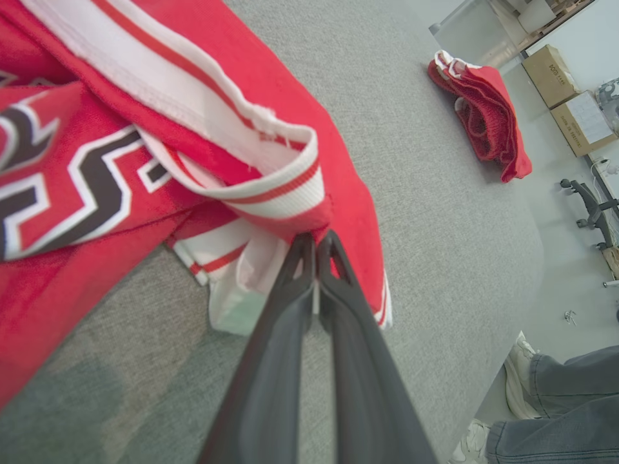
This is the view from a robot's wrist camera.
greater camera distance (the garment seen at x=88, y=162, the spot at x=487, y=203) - The spot at x=487, y=203.
